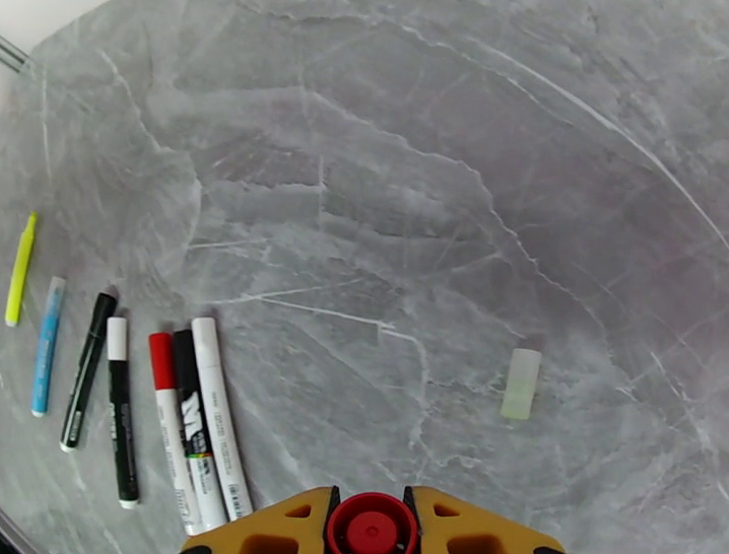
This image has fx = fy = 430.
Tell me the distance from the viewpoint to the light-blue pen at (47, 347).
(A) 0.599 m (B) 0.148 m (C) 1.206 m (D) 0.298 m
(D) 0.298 m
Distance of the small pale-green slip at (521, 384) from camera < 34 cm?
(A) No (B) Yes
(B) Yes
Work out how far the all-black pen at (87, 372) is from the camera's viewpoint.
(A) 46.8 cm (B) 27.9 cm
(B) 27.9 cm
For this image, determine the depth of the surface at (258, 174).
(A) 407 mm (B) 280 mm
(B) 280 mm
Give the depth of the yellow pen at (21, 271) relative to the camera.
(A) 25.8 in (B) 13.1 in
(B) 13.1 in
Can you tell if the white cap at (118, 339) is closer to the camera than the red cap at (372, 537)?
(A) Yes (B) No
(B) No
